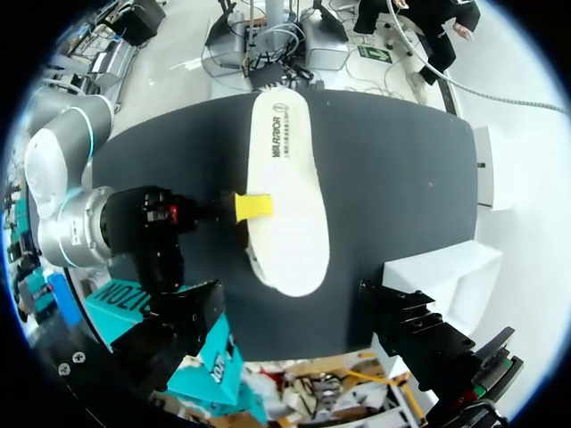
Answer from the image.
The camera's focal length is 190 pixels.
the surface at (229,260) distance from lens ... 37.0cm
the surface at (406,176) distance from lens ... 35.5cm
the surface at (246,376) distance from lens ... 113.3cm
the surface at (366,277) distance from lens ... 39.3cm
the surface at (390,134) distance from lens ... 33.7cm
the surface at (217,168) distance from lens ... 33.5cm
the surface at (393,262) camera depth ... 38.1cm
